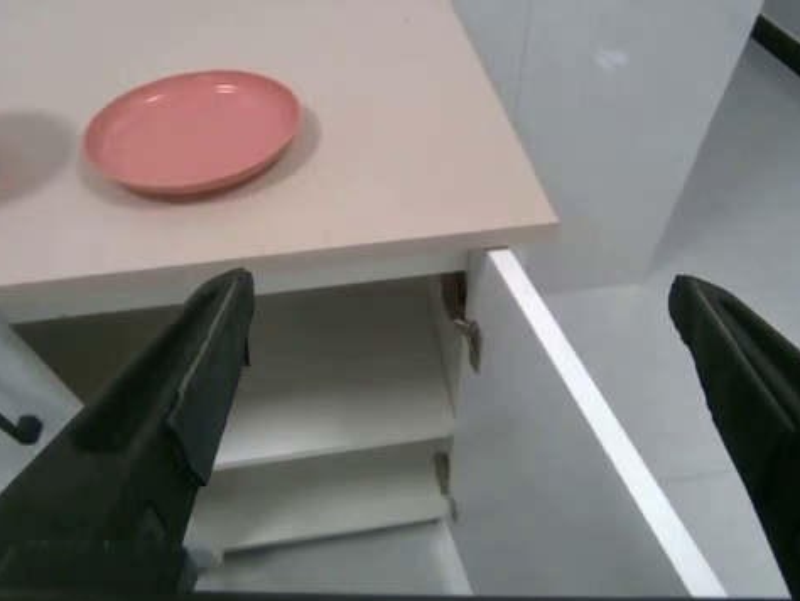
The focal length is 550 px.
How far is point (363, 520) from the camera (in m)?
0.881
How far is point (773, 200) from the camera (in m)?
1.513
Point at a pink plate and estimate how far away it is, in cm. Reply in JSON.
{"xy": [196, 132], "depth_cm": 44.8}
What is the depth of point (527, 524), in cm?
48.3
